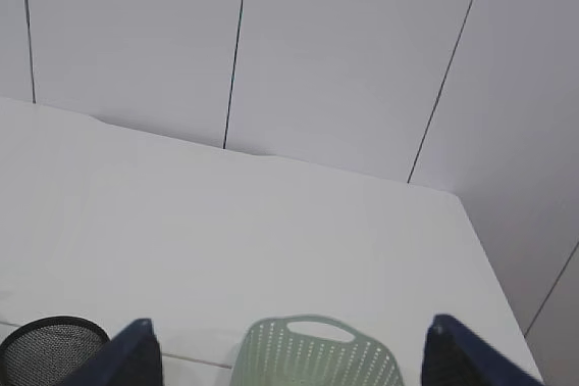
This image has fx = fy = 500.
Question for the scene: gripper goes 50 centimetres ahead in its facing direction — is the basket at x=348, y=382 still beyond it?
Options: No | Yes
No
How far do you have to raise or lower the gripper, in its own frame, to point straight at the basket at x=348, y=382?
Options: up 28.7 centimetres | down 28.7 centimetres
down 28.7 centimetres
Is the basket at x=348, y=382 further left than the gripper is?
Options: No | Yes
No
